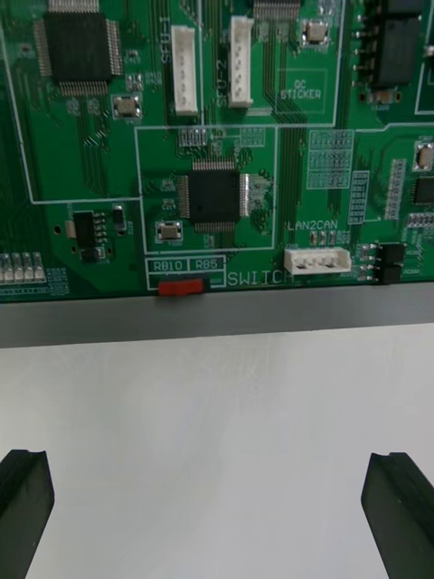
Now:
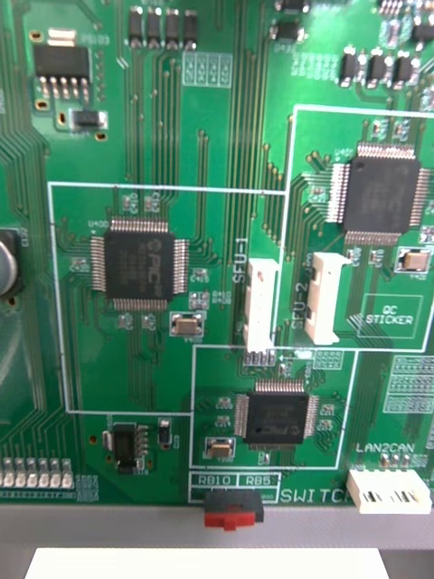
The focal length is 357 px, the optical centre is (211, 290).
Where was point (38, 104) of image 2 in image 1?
out of view
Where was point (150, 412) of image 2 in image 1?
[104, 198]
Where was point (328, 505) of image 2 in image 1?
[270, 286]
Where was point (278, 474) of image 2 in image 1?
[223, 256]
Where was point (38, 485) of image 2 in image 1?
[14, 280]
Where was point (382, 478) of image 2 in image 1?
[312, 252]
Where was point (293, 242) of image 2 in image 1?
[209, 19]
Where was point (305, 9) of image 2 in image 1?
out of view
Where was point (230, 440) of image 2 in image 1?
[177, 223]
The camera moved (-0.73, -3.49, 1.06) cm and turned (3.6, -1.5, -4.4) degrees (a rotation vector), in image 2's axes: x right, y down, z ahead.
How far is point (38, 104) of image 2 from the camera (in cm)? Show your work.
Same point in image 1: out of view, so can't triangulate
Estimated depth ≈ 4.6 cm
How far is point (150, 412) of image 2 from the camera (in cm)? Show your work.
Same point in image 1: (104, 198)
Lens distortion: small
Corrected for the turn = (104, 198) rotated by (-3.6, 1.5, 4.4) degrees = (122, 215)
Shift in y = 215 − 412 = -197 px
Pixels from centre = 215 − 290 = -75 px
Depth = (focal length × move down − pixels from centre × move ahead) / shift = (357 × (-3.49) − (-75) × 1.06) / (-197) = (-1245.93 − (-79.5)) / (-197) = -1166.43 / (-197) = 5.9 cm
